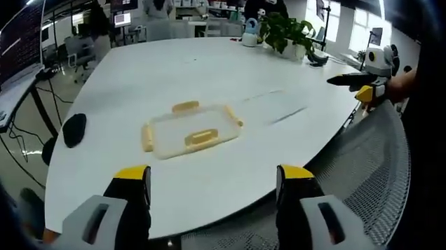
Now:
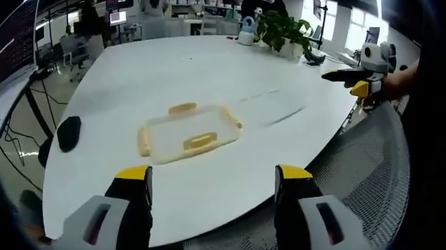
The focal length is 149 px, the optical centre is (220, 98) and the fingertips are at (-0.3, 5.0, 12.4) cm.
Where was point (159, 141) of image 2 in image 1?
[162, 137]
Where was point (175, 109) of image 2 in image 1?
[178, 107]
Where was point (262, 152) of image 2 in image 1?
[263, 150]
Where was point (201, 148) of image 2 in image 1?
[202, 144]
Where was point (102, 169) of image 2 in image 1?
[105, 165]
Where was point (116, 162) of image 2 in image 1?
[119, 158]
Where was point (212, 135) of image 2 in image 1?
[213, 132]
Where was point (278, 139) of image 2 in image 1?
[279, 137]
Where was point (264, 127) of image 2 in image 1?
[265, 125]
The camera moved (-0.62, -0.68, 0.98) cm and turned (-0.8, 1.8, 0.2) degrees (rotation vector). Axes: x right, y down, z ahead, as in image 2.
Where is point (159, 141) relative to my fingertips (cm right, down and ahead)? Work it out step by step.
Same point in image 1: (162, 137)
Lens distortion: small
Corrected for the turn = (162, 137) rotated by (0.8, -1.8, -0.2) degrees = (157, 135)
Parallax in y = 135 - 141 = -6 px, too small to triangulate
Depth ≈ 25.4 cm
Right of the camera ≈ -11.3 cm
Down from the camera ≈ 8.1 cm
Offset = (right, down, depth) - fingertips = (-11.3, 8.1, 25.4) - (-0.3, 5.0, 12.4) = (-11.0, 3.1, 13.0) cm
Would closing now pinch that exact spot? no
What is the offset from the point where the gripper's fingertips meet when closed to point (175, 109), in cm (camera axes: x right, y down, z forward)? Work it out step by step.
Same point in image 1: (178, 107)
Lens distortion: small
Corrected for the turn = (178, 107) rotated by (0.8, -1.8, -0.2) degrees = (173, 105)
Parallax in y = 105 - 109 = -4 px, too small to triangulate
Depth ≈ 29.5 cm
Right of the camera ≈ -9.1 cm
Down from the camera ≈ 2.4 cm
Offset = (right, down, depth) - fingertips = (-9.1, 2.4, 29.5) - (-0.3, 5.0, 12.4) = (-8.8, -2.6, 17.1) cm
Would closing now pinch that exact spot? no
